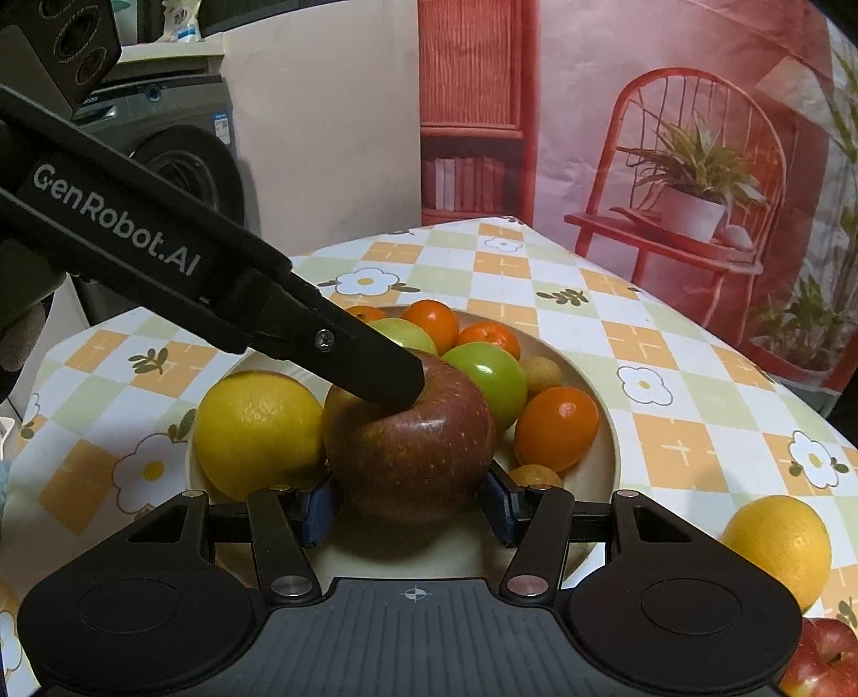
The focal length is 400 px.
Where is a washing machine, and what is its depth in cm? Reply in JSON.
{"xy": [171, 124], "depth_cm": 71.7}
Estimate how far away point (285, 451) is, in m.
0.137
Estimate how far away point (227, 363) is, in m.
0.251
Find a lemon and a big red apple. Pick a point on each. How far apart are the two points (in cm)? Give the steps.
Lemon: pixel (257, 429), depth ≈ 13.3 cm
Big red apple: pixel (412, 465), depth ≈ 10.7 cm
Gap across the image ≈ 5.5 cm
Depth gap = 13.3 − 10.7 = 2.6 cm
Distance = √(gap across the image² + depth gap²) = √(5.5² + 2.6²) = 6.1 cm
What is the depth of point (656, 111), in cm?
47.8
